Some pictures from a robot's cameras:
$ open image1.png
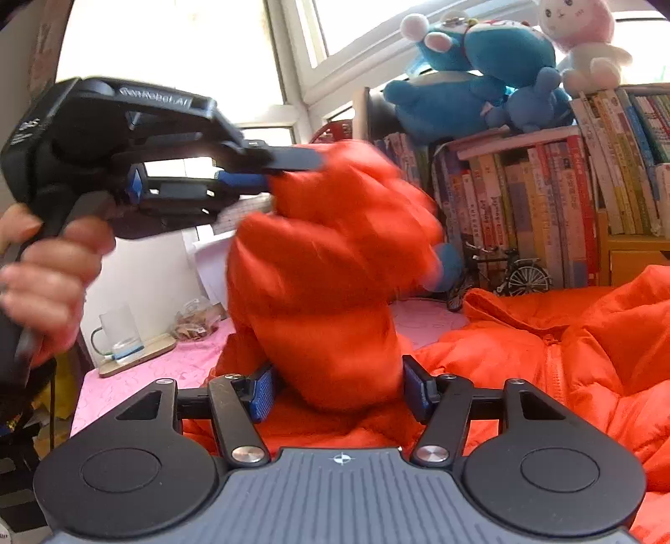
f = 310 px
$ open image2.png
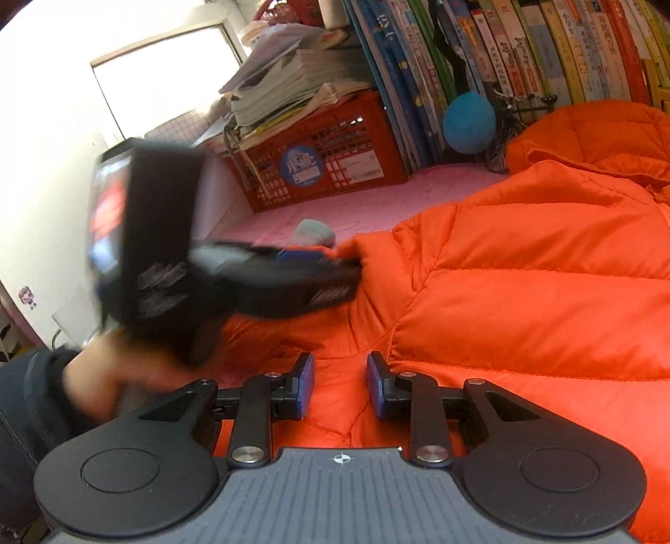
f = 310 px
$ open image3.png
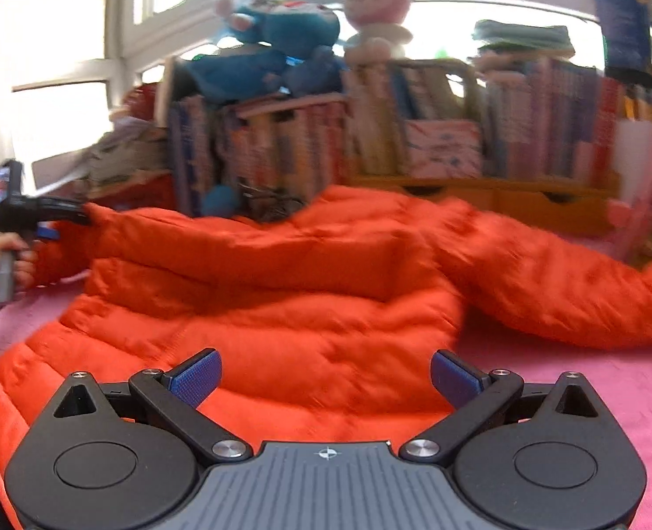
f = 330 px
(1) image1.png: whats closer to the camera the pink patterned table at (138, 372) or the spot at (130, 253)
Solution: the pink patterned table at (138, 372)
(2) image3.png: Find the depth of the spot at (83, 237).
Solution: about 13.5 inches
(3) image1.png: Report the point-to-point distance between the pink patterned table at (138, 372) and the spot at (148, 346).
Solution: about 4.5 inches
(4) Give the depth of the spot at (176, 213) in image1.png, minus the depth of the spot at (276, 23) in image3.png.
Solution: -11.6 inches
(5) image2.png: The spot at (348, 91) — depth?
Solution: about 12.8 inches
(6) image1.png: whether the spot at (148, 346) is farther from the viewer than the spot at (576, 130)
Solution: yep
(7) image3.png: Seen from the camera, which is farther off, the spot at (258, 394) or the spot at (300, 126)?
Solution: the spot at (300, 126)
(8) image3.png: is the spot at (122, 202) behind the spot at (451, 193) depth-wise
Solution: yep
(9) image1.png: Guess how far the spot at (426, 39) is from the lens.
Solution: about 13.6 inches
